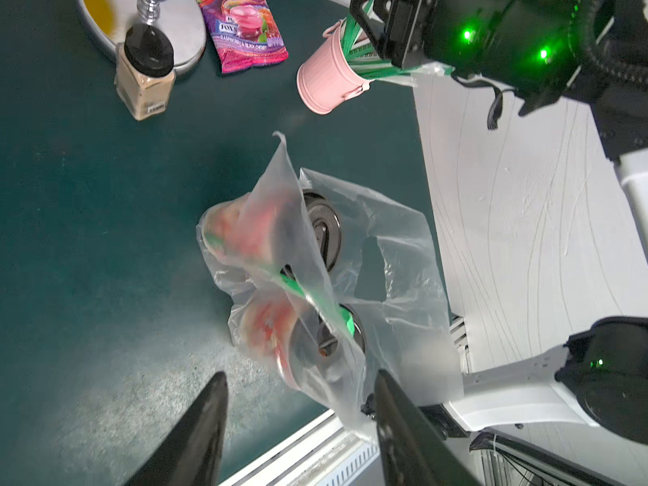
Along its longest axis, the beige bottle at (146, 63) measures 4 in.
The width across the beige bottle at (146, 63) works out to 2 in.
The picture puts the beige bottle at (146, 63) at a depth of 10 in.
